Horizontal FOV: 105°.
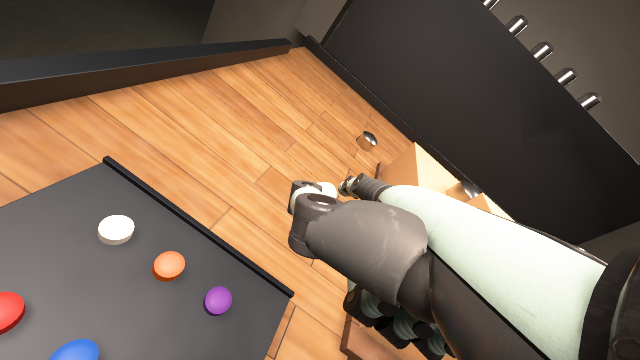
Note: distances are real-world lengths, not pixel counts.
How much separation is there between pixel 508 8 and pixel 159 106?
2.146 meters

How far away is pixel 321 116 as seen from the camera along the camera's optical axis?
3.738ft

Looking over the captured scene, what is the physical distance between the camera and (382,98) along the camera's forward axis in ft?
5.892

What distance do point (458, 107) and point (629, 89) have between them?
1.137 m

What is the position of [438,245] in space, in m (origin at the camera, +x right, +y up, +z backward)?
(0.032, -0.018, -0.067)

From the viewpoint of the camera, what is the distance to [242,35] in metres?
2.193

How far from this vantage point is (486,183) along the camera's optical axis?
1893mm

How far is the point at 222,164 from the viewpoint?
2.015 feet

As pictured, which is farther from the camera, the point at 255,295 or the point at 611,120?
the point at 611,120

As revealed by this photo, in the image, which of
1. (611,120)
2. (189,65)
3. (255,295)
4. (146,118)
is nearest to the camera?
(255,295)

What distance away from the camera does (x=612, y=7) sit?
4.909 feet

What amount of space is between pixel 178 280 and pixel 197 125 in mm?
415

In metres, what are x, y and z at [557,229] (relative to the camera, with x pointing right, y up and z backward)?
(1.840, -0.384, -1.916)

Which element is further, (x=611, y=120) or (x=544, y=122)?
(x=611, y=120)

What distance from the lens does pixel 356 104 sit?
156.6 centimetres

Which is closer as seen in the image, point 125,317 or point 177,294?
point 125,317

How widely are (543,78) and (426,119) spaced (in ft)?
2.193

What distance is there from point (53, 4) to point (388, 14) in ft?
7.070

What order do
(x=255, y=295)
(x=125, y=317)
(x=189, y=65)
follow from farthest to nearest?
(x=189, y=65) → (x=255, y=295) → (x=125, y=317)

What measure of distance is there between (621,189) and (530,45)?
1143 millimetres

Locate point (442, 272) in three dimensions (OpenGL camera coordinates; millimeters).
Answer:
(30, -23, -61)

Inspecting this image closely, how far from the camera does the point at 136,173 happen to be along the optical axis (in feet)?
1.556

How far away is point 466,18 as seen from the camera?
1.444 metres
